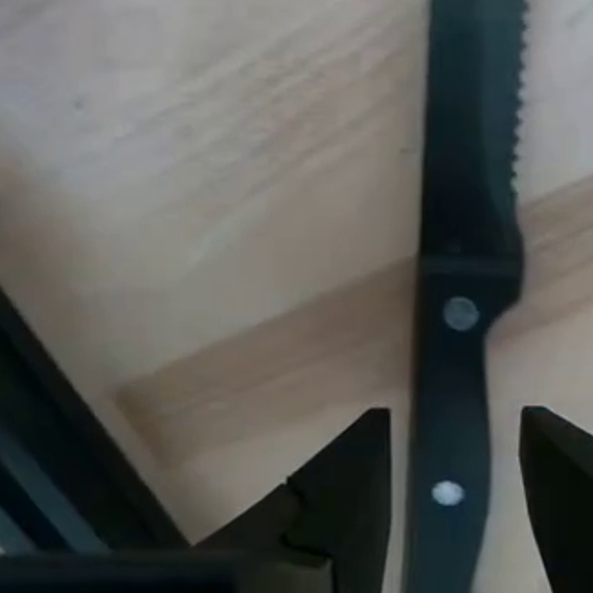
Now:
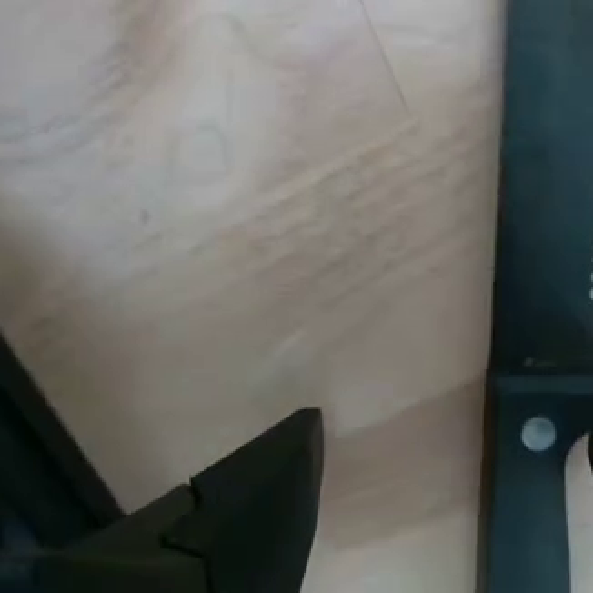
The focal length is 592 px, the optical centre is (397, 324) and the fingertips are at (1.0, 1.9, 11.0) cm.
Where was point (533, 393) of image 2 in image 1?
[455, 275]
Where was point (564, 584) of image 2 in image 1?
[482, 449]
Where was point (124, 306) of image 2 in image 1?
[63, 191]
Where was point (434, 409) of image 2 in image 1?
[360, 291]
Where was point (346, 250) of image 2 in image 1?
[270, 134]
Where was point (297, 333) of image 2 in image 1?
[226, 219]
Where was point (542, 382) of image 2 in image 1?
[463, 264]
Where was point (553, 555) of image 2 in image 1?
[476, 430]
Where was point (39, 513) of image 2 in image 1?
[12, 407]
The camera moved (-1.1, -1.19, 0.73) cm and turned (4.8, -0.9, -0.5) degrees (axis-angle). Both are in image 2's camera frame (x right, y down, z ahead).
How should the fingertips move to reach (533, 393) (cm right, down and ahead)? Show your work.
Same point in image 1: (455, 275)
Lens distortion: small
Without the rotation = (455, 275) rotated by (-4.8, 0.9, 0.5) degrees = (464, 325)
Disparity in x = 464 - 533 = -69 px
Pixels from centre = 464 - 397 = 67 px
Depth = (focal length * move right - pixels from centre * move ahead) / disparity = (592 * (-1.1) - 67 * 0.73) / (-69) = (-651.2 - 48.91) / (-69) = -700.11 / (-69) = 10.1 cm
Right of the camera = (x - centre x) * depth / focal length = (533 - 397) * 10.1 / 592 = 2.3 cm
Down from the camera = (y - centre y) * depth / focal length = (393 - 324) * 10.1 / 592 = 1.2 cm
From the fingertips = (right, down, depth) - fingertips = (2.3, 1.2, 10.1) - (1.0, 1.9, 11.0) = (1.3, -0.7, -0.9) cm
Would closing now pinch that exact spot? yes
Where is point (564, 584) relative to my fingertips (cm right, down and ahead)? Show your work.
Same point in image 1: (482, 449)
Lens distortion: small
Without the rotation = (482, 449) rotated by (-4.8, 0.9, 0.5) degrees = (492, 503)
Disparity in y = 503 - 584 = -81 px
Pixels from centre = 503 - 324 = 179 px
Depth = (focal length * move down - pixels from centre * move ahead) / disparity = (592 * (-1.19) - 179 * 0.73) / (-81) = (-704.48 - 130.67) / (-81) = -835.15 / (-81) = 10.3 cm
Right of the camera = (x - centre x) * depth / focal length = (564 - 397) * 10.3 / 592 = 2.9 cm
Down from the camera = (y - centre y) * depth / focal length = (584 - 324) * 10.3 / 592 = 4.5 cm
From the fingertips = (right, down, depth) - fingertips = (2.9, 4.5, 10.3) - (1.0, 1.9, 11.0) = (1.9, 2.6, -0.7) cm
Would closing now pinch that exact spot? no
